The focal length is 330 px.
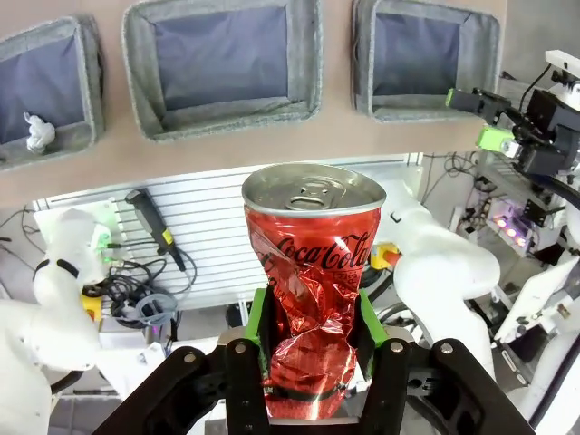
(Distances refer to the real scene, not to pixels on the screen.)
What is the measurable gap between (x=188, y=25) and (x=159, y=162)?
249mm

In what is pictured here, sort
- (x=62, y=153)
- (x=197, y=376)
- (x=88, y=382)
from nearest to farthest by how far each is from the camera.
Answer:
(x=197, y=376)
(x=62, y=153)
(x=88, y=382)

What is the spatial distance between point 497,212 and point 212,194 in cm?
215.8

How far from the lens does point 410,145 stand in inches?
25.98

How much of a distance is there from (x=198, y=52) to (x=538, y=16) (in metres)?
2.116

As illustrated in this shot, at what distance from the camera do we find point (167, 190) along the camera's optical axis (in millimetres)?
745

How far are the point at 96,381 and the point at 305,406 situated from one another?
3015 mm

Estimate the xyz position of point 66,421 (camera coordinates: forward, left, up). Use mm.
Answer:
(2005, 2006, -1744)

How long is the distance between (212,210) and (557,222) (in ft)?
5.197

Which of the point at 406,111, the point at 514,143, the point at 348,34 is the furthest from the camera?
the point at 406,111

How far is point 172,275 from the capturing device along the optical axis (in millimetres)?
882

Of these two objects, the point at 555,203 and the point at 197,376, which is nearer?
the point at 197,376

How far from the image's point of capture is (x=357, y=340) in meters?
0.134

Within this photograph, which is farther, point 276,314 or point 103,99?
point 103,99

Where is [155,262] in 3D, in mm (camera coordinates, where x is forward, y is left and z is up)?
(830, 374, -103)

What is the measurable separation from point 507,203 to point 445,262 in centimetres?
201.8

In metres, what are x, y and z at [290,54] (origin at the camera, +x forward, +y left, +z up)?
(0.497, 0.006, 0.281)

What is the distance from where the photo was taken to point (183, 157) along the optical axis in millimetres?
564

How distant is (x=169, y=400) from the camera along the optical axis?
86 mm

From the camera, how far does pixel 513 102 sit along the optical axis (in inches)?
58.45

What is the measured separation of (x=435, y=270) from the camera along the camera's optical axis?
1.859ft

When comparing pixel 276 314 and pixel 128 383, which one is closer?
pixel 276 314

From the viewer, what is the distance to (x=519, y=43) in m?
1.405
